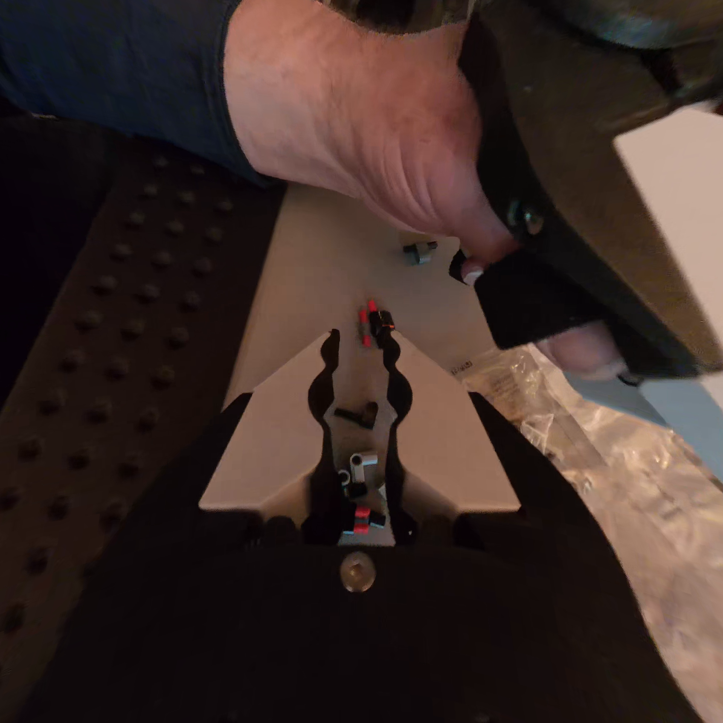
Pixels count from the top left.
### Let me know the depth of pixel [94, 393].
roughly 15.3 cm

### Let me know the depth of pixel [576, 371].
roughly 7.5 cm

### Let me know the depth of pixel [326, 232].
roughly 21.4 cm

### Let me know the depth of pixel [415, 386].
roughly 9.6 cm

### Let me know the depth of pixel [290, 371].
roughly 10.2 cm

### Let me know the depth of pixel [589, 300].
roughly 6.0 cm

